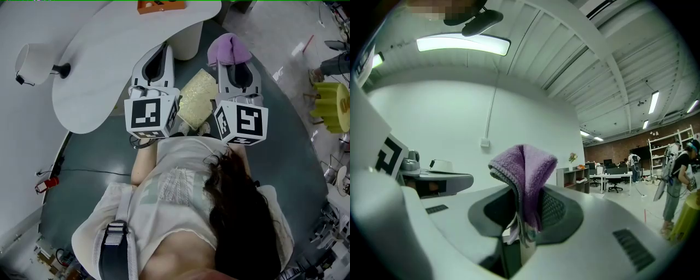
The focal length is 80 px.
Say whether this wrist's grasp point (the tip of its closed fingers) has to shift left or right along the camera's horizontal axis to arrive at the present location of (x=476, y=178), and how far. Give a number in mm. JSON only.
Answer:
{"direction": "left", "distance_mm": 476}

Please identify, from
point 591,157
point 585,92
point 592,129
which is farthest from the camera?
point 591,157

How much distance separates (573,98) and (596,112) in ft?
3.602

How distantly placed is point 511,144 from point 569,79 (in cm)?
134.4

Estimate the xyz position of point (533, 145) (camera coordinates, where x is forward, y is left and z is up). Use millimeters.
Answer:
(1075, -111, -58)

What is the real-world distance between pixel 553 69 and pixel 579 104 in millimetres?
1221

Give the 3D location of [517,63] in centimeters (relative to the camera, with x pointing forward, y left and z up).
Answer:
(101.7, 12.4, 120.1)

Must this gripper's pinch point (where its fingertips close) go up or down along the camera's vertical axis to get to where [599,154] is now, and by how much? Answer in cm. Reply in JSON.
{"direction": "down", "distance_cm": 71.7}

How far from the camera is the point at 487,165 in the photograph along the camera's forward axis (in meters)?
0.790

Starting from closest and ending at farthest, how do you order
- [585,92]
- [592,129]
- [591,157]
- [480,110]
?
[480,110], [585,92], [592,129], [591,157]

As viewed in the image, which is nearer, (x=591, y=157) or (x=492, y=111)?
(x=492, y=111)

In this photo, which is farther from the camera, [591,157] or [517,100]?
[591,157]

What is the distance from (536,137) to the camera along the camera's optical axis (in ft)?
3.683

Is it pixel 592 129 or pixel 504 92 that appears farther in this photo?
pixel 592 129

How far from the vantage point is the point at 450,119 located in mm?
701

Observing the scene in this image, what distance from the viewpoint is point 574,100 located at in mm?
1697

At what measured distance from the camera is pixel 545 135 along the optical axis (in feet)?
3.926

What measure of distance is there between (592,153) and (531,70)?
204.16 inches

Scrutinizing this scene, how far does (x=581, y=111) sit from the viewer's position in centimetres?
202.2

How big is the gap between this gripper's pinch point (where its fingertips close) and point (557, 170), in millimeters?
1191

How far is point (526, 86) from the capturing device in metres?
1.279

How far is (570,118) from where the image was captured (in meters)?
1.625

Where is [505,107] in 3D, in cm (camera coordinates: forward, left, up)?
(102.0, 25.3, 43.6)

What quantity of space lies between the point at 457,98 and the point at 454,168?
79.7 centimetres

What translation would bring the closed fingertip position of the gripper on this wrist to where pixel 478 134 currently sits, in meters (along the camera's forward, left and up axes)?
(0.705, 0.492, 0.117)

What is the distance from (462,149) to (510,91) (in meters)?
0.993

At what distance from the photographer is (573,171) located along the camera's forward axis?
3.735 feet
